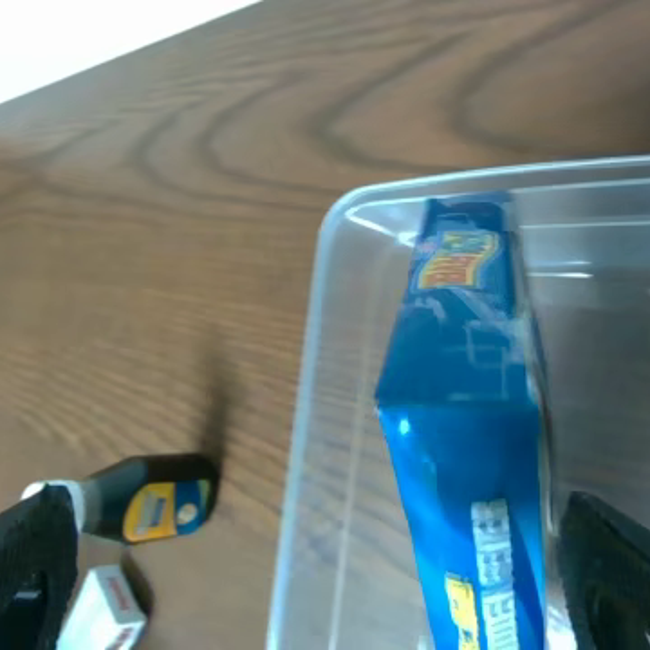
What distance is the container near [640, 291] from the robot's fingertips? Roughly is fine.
20 centimeters.
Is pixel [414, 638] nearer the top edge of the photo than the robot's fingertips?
No.
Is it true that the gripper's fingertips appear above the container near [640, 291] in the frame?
No.
